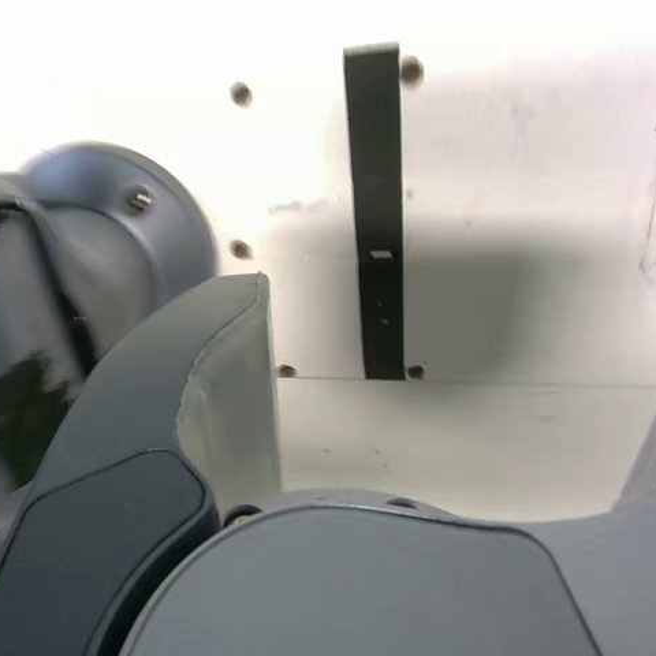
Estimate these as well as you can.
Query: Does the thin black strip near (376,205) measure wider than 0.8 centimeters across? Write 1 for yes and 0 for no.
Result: 1
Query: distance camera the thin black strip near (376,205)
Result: 22.1 centimeters
